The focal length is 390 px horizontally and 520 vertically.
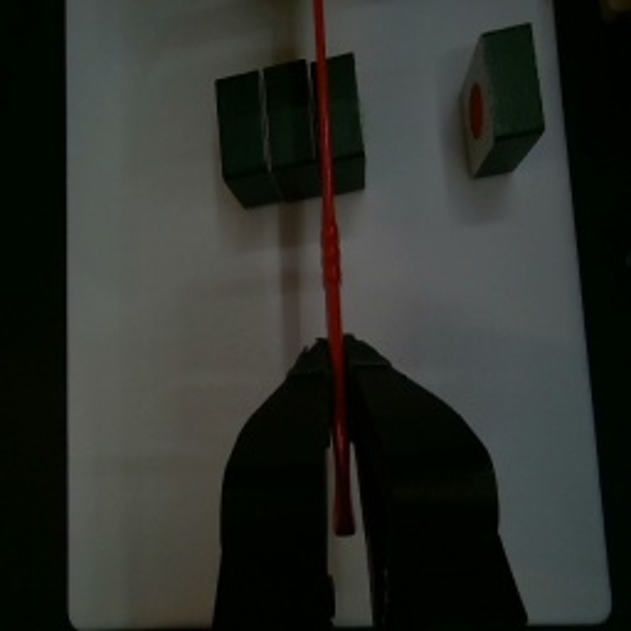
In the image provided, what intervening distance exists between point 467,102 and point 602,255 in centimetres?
8.7

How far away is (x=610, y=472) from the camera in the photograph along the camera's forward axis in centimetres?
18.0

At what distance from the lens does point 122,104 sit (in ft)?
0.721

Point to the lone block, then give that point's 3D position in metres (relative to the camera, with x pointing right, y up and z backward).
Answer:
(501, 99), at (0.078, 0.069, -0.162)

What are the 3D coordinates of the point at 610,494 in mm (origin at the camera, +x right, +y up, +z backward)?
(138, -63, -180)

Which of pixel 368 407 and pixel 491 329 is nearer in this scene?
pixel 368 407

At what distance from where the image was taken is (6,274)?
0.728 ft

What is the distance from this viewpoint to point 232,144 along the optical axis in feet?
0.569

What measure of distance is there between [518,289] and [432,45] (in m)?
0.105

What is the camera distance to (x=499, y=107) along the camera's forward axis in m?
0.162

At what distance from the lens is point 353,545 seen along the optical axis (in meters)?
0.193

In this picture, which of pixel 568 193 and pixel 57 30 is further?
pixel 57 30

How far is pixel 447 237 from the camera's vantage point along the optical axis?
0.640 feet

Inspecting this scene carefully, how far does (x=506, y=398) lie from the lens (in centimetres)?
18.8

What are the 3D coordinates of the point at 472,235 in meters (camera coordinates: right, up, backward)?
(0.078, 0.031, -0.194)

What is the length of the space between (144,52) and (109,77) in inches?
0.91

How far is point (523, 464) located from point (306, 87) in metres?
0.168

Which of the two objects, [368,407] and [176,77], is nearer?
[368,407]
